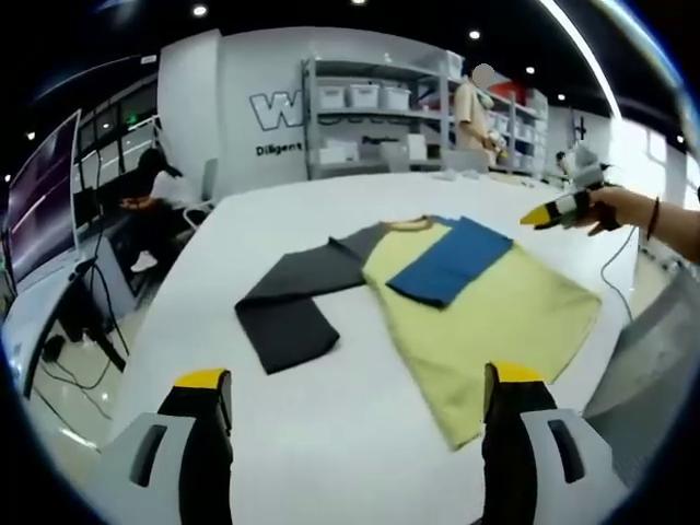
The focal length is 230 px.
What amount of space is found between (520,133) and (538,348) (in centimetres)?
430.3

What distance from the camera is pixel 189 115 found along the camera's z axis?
152.8 centimetres

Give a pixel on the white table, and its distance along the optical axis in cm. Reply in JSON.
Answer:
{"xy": [328, 438], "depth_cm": 14.2}

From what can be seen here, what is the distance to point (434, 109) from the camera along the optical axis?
2.34 meters

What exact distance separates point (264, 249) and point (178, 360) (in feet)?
0.91

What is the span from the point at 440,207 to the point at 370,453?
0.63 meters

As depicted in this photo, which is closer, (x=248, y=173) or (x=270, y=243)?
(x=270, y=243)

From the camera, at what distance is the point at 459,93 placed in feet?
4.19

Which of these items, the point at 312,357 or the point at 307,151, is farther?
the point at 307,151

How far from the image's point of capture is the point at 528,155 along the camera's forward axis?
326.0 cm

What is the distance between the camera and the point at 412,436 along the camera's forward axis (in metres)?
0.14

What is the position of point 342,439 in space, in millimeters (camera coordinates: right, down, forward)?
(-9, 136, 141)

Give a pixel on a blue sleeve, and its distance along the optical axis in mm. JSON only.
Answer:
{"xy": [448, 260], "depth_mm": 357}

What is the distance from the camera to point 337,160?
6.940 ft

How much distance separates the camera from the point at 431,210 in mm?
606

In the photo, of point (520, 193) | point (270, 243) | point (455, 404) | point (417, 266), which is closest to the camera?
point (455, 404)

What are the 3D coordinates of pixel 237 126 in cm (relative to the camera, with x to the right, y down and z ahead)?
(-129.9, -150.7, 202.3)

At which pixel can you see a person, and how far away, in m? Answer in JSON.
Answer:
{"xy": [476, 109], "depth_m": 1.288}

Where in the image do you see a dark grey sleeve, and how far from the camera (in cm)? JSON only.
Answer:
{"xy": [295, 305], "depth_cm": 28.4}

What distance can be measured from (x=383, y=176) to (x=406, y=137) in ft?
5.45

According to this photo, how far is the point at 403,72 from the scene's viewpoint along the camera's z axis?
79.10 inches
